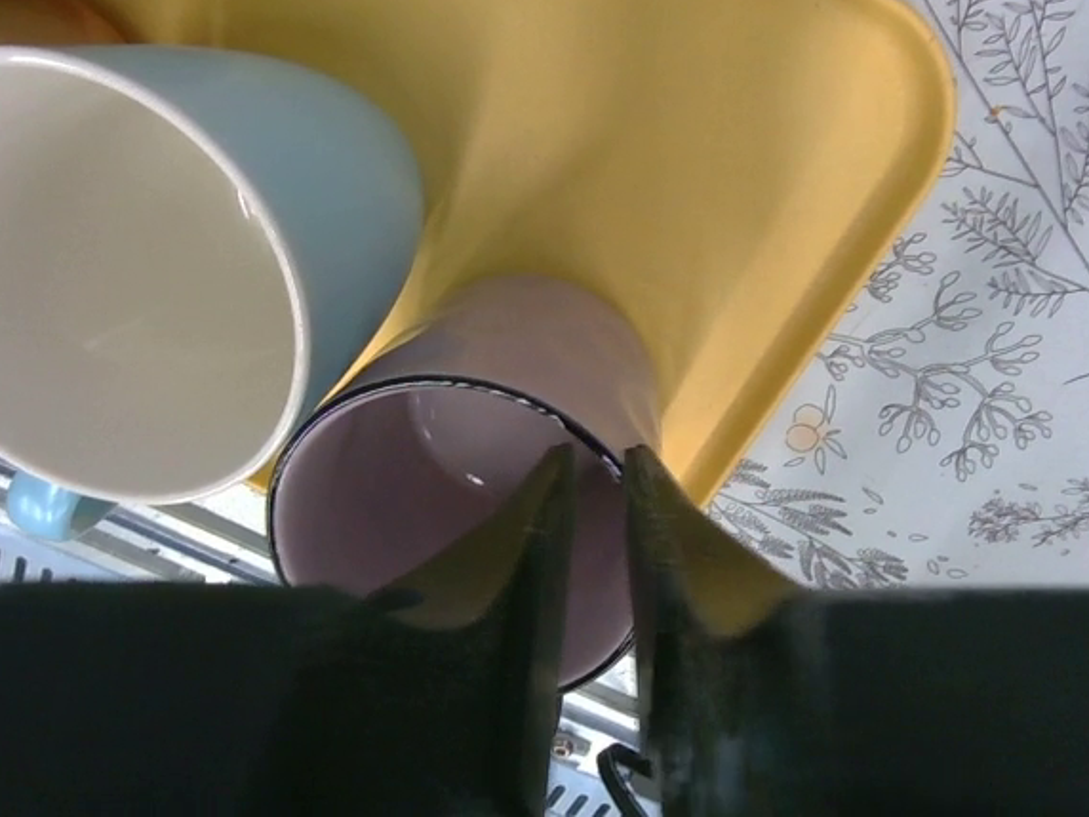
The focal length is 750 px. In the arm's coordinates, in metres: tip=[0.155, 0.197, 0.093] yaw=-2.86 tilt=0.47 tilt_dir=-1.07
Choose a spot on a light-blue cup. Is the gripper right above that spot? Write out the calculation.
Light-blue cup: pixel (120, 379)
Going straight down, the gripper lands at: (613, 401)
Gap right in the picture ~ -0.100 m
Gap up in the picture ~ 0.014 m
Picture right, in the arm's axes = (cos(yaw), sin(yaw)) = (cos(-2.86), sin(-2.86)) = (-0.961, -0.278)
Picture up, in the arm's axes = (-sin(yaw), cos(yaw)) = (0.278, -0.961)
Move = gap right * picture right + gap up * picture up = -0.100 * (-0.961, -0.278) + 0.014 * (0.278, -0.961) = (0.100, 0.014) m
Target = tip + move = (0.155, 0.197) + (0.100, 0.014) = (0.255, 0.211) m
Length of the move = sqrt(0.100**2 + 0.014**2) = 0.101 m
Lined up (within 0.02 m)? 0.101 >= 0.02, so no
